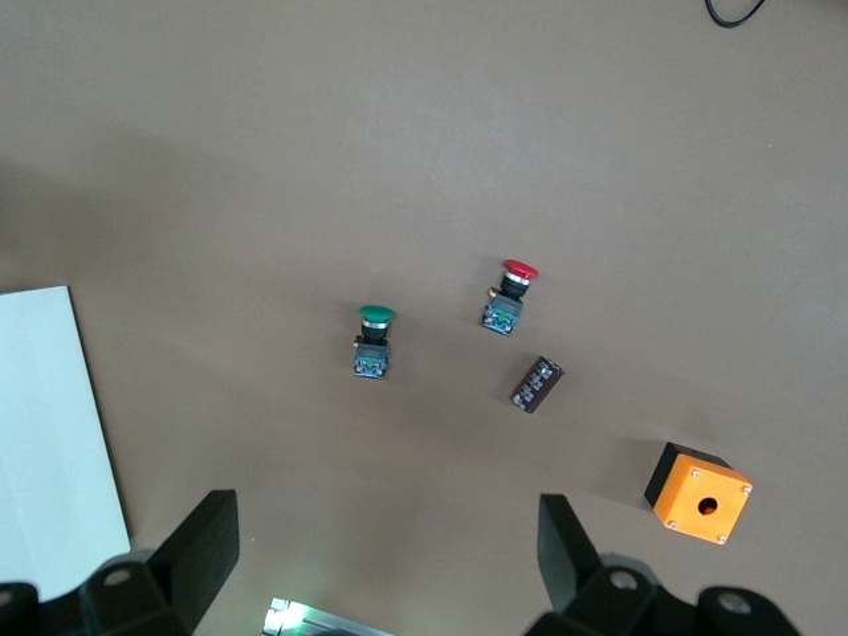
Prompt: Move the end effector until it points at the green button at x=372, y=312 — how far in each direction, sideways and vertical, in centimetres? Roughly is fine.
Response: left: 5 cm; up: 2 cm

Prompt: What up/down adjustment of the end effector, in its own frame, centers it on the red button at x=517, y=268, in centimetres? Roughly is fine.
Response: up: 7 cm

Prompt: Sideways, where's the red button at x=517, y=268 compared to the fingertips, in centimetres? Roughly is fine.
Response: right: 11 cm

Prompt: Measured only along the gripper's pointing direction, how far away from the fingertips is the green button at x=372, y=312, in centimetres? Roughly is fine.
Response: about 42 cm

